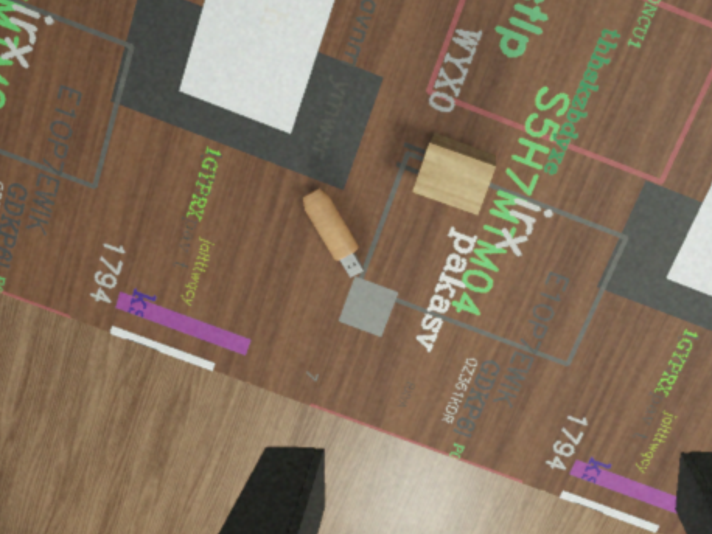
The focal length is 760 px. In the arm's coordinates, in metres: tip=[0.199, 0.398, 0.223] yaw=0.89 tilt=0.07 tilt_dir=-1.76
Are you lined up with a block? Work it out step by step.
Block: pixel (456, 174)
Spot straight below the gripper: (501, 163)
Error right in the image ≈ -0.023 m
Error up in the image ≈ 0.000 m
Image right, in the arm's axes = (cos(yaw), sin(yaw)) = (cos(0.89), sin(0.89)) = (0.629, 0.777)
Image up, in the arm's axes = (-sin(yaw), cos(yaw)) = (-0.777, 0.629)
Move = error right * image right + error up * image up = -0.023 * (0.629, 0.777) + 0.000 * (-0.777, 0.629) = (-0.014, -0.018) m
New position = tip + move = (0.199, 0.398) + (-0.014, -0.018) = (0.185, 0.380) m
Distance to move = sqrt((-0.014)^2 + (-0.018)^2) = 0.023 m
Lined up (within 0.02 m)? 0.023 >= 0.02, so no
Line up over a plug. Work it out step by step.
Plug: pixel (333, 230)
Spot straight below the gripper: (501, 163)
Error right in the image ≈ -0.088 m
Error up in the image ≈ -0.038 m
Image right, in the arm's axes = (cos(yaw), sin(yaw)) = (cos(0.89), sin(0.89)) = (0.629, 0.777)
Image up, in the arm's axes = (-sin(yaw), cos(yaw)) = (-0.777, 0.629)
Move = error right * image right + error up * image up = -0.088 * (0.629, 0.777) + (-0.038) * (-0.777, 0.629) = (-0.026, -0.092) m
New position = tip + move = (0.199, 0.398) + (-0.026, -0.092) = (0.173, 0.306) m
Distance to move = sqrt((-0.026)^2 + (-0.092)^2) = 0.096 m
Lined up before the move (within 0.02 m)? 0.096 >= 0.02, so no
